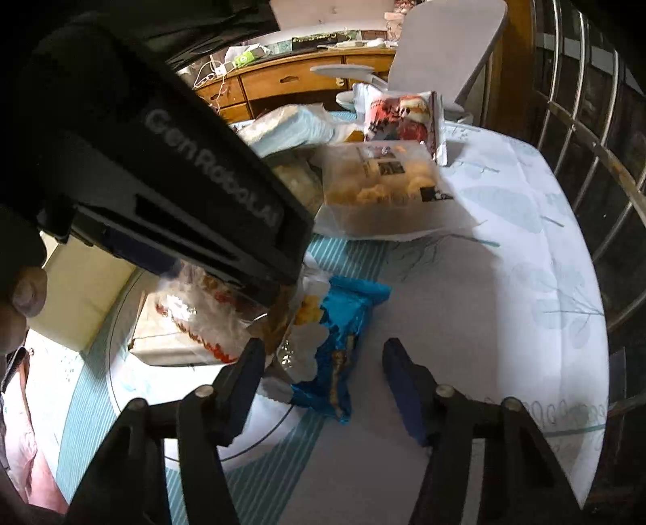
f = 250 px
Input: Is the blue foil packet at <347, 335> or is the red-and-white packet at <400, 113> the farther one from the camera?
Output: I'd go with the red-and-white packet.
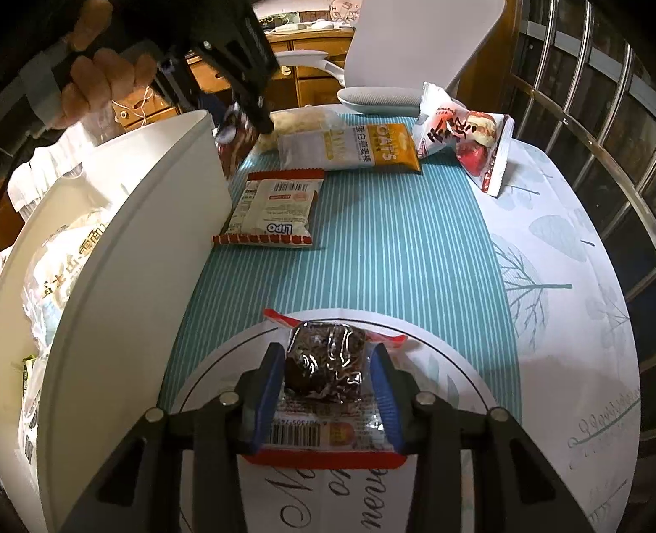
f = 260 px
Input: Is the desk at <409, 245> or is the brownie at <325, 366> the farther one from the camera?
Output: I'd go with the desk.
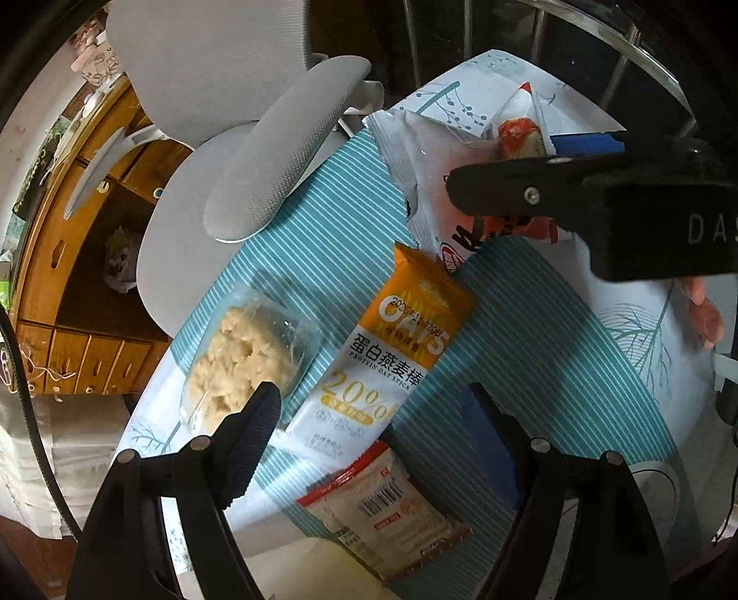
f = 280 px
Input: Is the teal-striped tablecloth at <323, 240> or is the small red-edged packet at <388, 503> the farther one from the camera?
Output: I'd go with the teal-striped tablecloth.
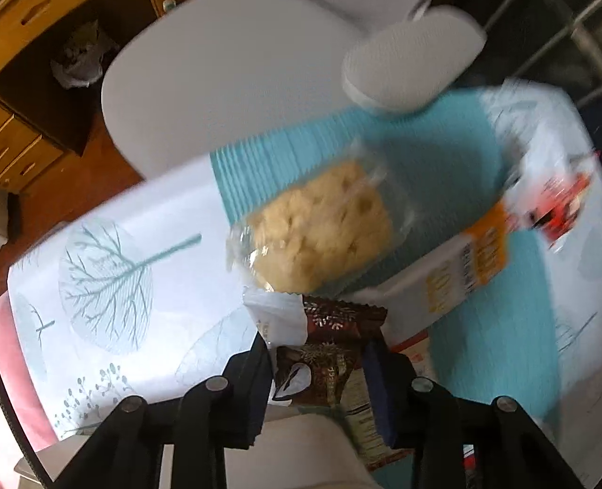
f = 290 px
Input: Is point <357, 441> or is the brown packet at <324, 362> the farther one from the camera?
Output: I'd go with point <357, 441>.
